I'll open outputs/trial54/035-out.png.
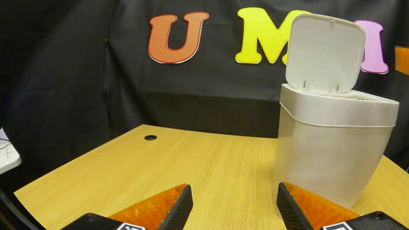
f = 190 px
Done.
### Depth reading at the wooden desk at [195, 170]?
approximately 42.5 centimeters

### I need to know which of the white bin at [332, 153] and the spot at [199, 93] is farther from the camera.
the spot at [199, 93]

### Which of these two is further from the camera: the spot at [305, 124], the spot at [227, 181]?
the spot at [227, 181]

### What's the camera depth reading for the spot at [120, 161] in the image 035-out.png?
approximately 43.6 centimeters

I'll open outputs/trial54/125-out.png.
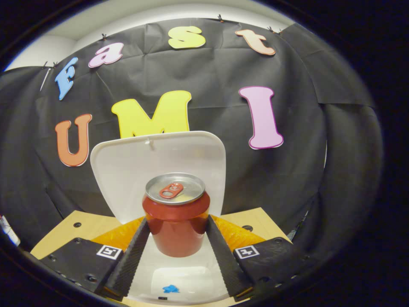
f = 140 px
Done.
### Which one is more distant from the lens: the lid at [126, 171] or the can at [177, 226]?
the lid

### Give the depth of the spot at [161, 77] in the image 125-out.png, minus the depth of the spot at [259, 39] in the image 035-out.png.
-19.6 centimeters

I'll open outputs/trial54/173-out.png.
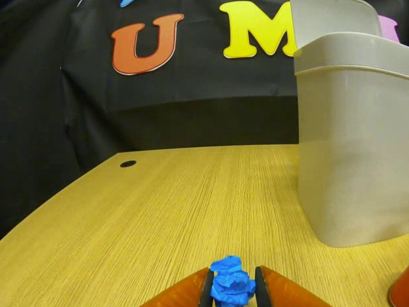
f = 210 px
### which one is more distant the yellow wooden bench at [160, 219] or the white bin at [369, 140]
the yellow wooden bench

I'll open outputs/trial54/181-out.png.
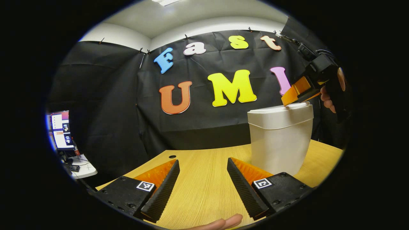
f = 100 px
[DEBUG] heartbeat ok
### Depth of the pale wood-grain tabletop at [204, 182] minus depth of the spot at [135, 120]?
approximately -46.5 centimeters

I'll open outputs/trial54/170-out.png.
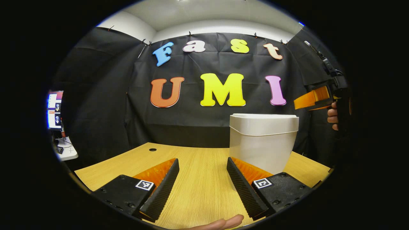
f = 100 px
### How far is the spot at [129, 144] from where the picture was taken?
approximately 75.4 centimeters

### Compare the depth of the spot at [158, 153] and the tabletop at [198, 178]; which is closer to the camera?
the tabletop at [198, 178]

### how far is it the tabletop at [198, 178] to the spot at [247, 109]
approximately 60.2 centimeters

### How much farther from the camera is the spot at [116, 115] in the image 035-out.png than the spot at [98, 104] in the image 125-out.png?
47.4 centimeters

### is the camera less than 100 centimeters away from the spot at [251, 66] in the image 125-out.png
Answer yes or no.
yes

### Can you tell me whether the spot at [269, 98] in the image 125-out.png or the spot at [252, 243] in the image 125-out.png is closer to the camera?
the spot at [252, 243] in the image 125-out.png

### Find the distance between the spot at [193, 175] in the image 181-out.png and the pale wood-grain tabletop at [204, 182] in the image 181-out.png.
approximately 7.5 centimeters

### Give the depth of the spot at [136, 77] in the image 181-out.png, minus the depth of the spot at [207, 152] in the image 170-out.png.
18.7 centimeters

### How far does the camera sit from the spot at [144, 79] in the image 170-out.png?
approximately 76.2 centimeters

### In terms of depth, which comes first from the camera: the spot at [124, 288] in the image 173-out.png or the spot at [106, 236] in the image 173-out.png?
the spot at [124, 288] in the image 173-out.png

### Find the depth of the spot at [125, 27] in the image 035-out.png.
approximately 81.0 centimeters

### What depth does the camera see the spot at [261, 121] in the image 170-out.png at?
approximately 21.9 centimeters

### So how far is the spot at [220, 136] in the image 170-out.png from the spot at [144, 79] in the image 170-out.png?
approximately 86.9 centimeters

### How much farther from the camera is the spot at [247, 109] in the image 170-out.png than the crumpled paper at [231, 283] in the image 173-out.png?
58.9 centimeters

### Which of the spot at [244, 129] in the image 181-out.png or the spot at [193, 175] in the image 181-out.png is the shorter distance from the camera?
the spot at [193, 175] in the image 181-out.png

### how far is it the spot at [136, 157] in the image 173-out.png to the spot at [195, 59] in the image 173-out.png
approximately 42.4 centimeters

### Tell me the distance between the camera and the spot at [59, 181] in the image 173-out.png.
approximately 73.9 centimeters

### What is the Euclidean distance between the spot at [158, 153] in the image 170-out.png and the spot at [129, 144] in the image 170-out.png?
approximately 48.2 centimeters

